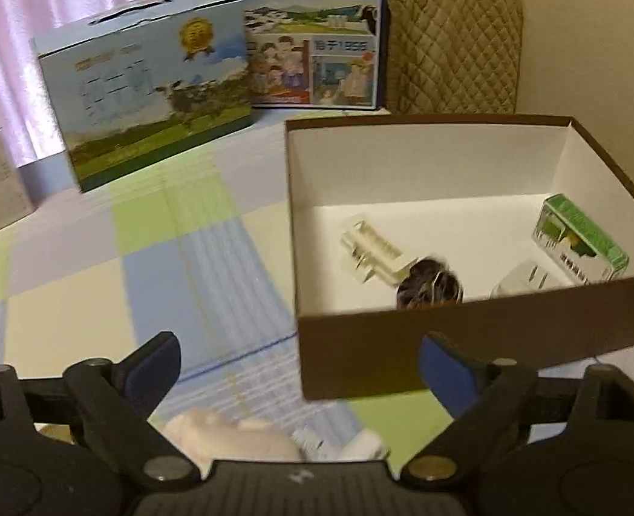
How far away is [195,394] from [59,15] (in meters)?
1.377

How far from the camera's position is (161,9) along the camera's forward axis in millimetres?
488

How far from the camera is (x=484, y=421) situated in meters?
0.075

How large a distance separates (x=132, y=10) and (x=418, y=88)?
53.8 cm

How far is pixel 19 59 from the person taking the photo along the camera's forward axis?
1106 millimetres

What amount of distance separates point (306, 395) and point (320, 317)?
0.108m

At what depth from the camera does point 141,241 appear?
489 millimetres

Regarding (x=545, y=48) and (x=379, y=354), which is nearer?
(x=379, y=354)

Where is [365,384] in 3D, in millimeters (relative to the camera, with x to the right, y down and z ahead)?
(38, 100, 345)

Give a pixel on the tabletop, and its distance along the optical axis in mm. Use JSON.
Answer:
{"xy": [71, 267], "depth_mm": 459}

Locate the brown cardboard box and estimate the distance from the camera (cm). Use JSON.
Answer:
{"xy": [483, 335], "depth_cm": 30.8}

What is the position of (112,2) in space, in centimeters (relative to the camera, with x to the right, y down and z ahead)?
(-64.1, -79.3, 114.9)

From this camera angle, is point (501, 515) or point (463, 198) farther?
point (463, 198)

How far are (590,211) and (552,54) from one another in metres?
0.592

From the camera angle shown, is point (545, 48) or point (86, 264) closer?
point (86, 264)

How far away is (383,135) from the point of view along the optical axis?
1.520 feet

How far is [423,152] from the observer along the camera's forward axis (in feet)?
1.584

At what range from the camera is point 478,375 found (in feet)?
0.346

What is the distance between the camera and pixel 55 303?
42.4 centimetres
